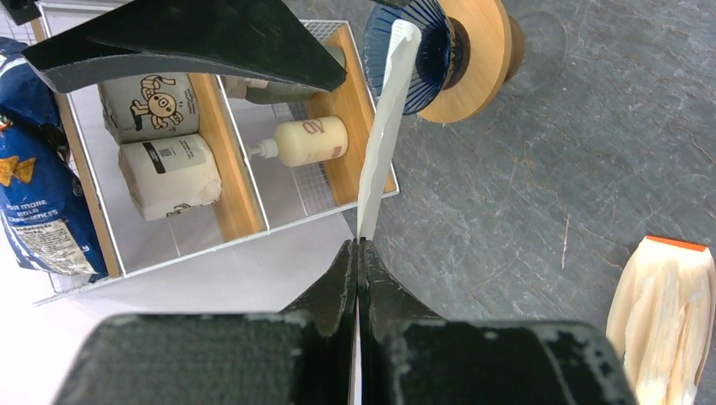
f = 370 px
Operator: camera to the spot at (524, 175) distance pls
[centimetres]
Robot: around 44.1 centimetres
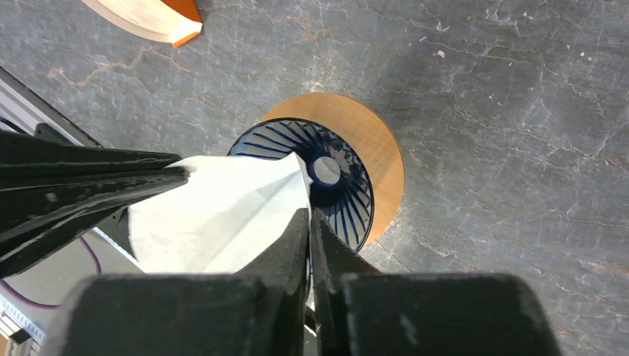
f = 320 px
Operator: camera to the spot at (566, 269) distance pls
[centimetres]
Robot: around 32.9 centimetres
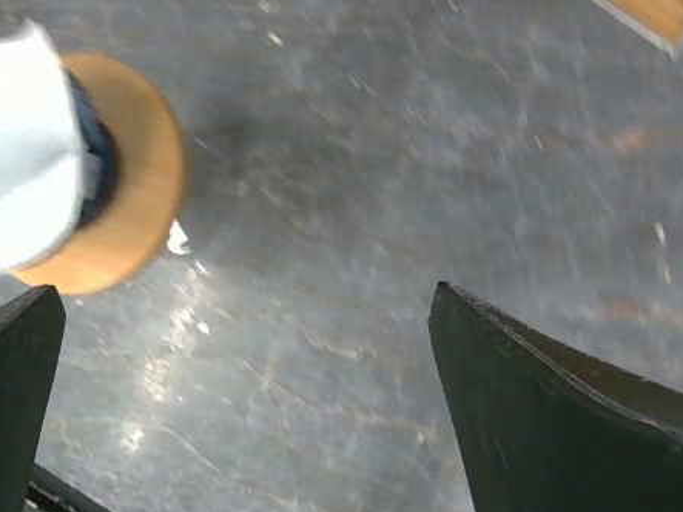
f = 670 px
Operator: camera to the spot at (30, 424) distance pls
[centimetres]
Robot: around 12.4 centimetres
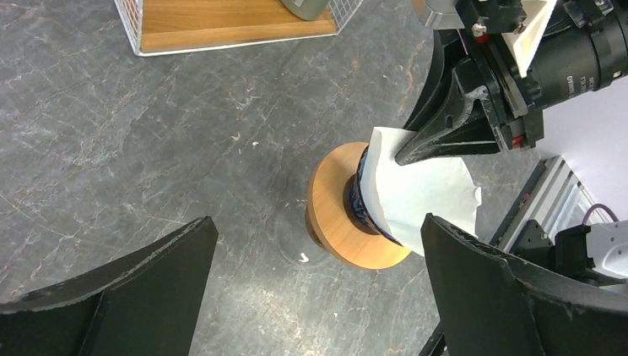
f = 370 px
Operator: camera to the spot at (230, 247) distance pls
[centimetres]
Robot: around 41.4 centimetres
